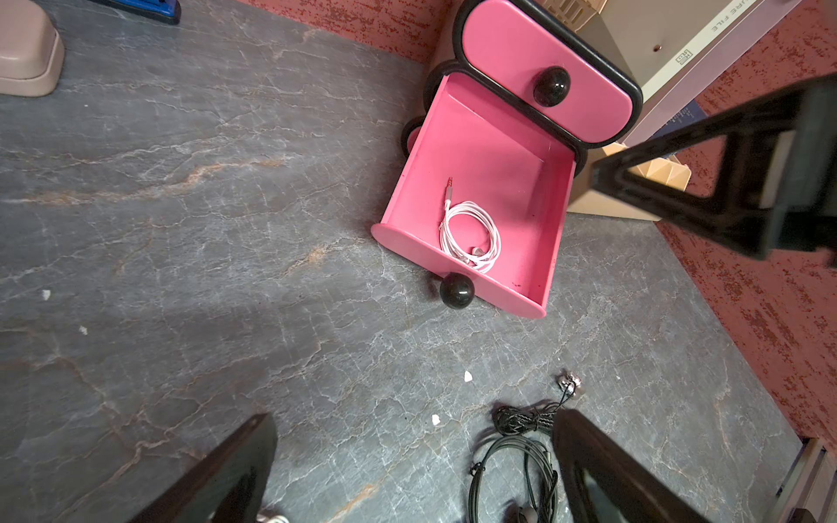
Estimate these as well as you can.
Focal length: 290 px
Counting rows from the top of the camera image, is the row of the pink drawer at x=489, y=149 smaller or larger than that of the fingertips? Smaller
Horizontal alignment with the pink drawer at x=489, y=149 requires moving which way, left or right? Right
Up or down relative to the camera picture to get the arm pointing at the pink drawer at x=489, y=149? Up
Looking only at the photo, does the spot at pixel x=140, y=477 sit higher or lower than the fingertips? Lower
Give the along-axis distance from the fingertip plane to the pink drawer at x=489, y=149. 28.2 centimetres
